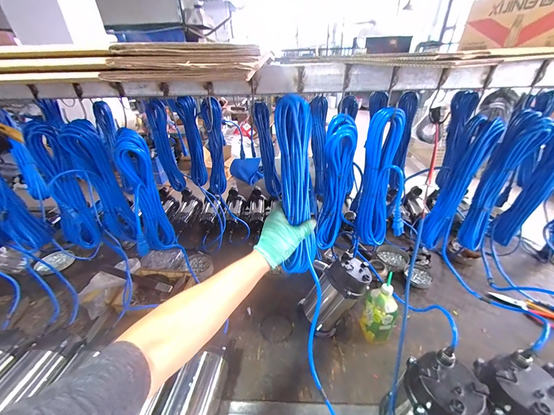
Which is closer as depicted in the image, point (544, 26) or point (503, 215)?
point (544, 26)

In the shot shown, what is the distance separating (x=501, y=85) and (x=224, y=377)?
37.57 inches

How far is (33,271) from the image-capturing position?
3.315 ft

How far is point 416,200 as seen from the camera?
52.10 inches

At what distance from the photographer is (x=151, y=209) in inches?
24.60

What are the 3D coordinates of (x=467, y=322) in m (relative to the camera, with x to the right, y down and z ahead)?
(0.655, 0.398, 0.821)

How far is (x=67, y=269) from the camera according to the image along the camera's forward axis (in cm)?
103.0

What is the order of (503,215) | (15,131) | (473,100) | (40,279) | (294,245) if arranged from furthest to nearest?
1. (40,279)
2. (473,100)
3. (503,215)
4. (15,131)
5. (294,245)

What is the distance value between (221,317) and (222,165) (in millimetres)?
639

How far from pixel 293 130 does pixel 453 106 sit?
0.679 metres

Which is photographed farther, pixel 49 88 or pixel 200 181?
pixel 200 181

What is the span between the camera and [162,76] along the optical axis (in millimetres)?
297

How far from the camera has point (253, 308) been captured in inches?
34.53

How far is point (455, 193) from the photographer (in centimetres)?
59.1

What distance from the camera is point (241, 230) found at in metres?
1.266

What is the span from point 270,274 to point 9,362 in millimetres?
790

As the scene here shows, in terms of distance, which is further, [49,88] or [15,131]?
[15,131]

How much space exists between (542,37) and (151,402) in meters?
1.176

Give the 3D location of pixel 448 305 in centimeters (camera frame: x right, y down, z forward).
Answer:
(62.9, 36.1, 87.5)

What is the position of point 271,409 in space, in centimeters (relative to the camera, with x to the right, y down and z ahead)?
(-1.4, 53.7, 63.0)

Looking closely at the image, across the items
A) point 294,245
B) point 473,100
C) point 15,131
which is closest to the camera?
point 294,245

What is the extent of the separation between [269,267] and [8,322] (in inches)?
39.11

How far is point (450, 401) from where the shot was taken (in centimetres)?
42.7
